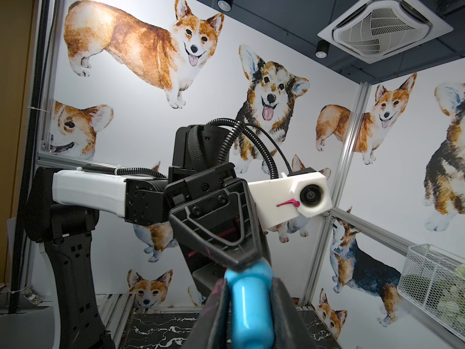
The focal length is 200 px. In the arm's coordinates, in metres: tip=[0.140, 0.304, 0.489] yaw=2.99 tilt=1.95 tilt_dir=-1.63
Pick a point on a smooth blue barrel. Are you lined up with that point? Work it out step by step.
Smooth blue barrel: pixel (248, 302)
Where the gripper would land if lowered straight down: (252, 288)
Error right in the picture ≈ -0.003 m
Error up in the picture ≈ -0.015 m
Picture right, in the arm's axes = (cos(yaw), sin(yaw)) = (cos(2.99), sin(2.99)) = (-0.989, 0.151)
Picture up, in the arm's axes = (-sin(yaw), cos(yaw)) = (-0.151, -0.989)
Move = error right * picture right + error up * picture up = -0.003 * (-0.989, 0.151) + (-0.015) * (-0.151, -0.989) = (0.005, 0.014) m
New position = tip + move = (0.140, 0.304) + (0.005, 0.014) = (0.145, 0.318) m
Length of the move = sqrt(0.005^2 + 0.014^2) = 0.015 m
Lined up (within 0.02 m)? 0.015 < 0.02, so yes
